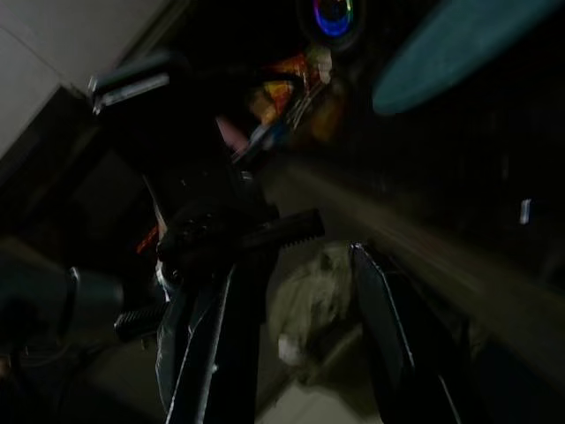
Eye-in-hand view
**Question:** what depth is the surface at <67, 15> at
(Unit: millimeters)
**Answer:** 850

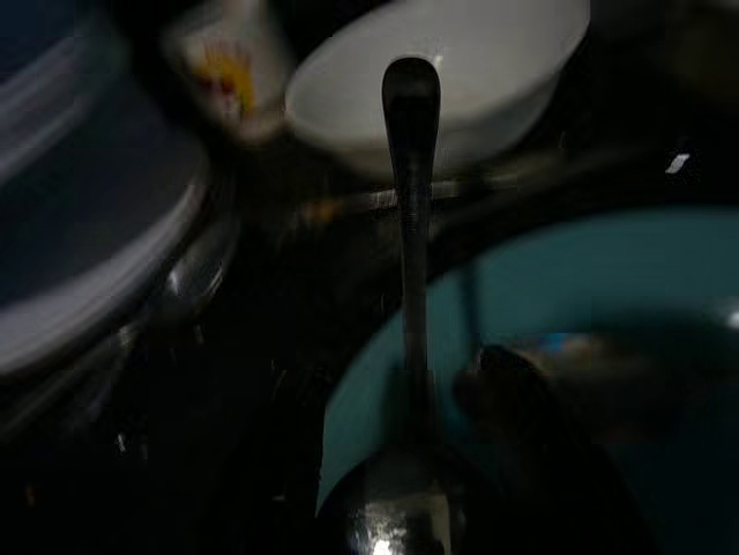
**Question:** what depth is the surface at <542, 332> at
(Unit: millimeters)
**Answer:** 166

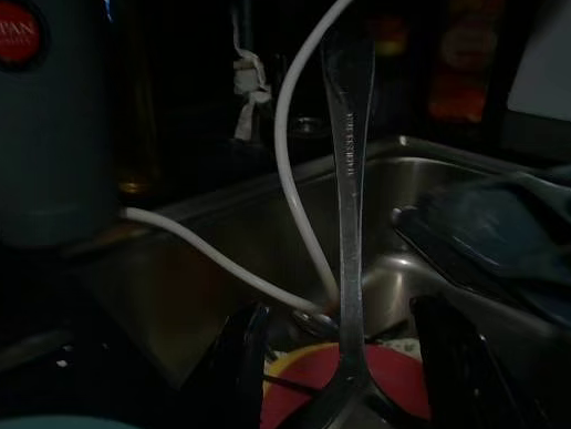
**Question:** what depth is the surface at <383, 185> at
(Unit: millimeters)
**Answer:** 635

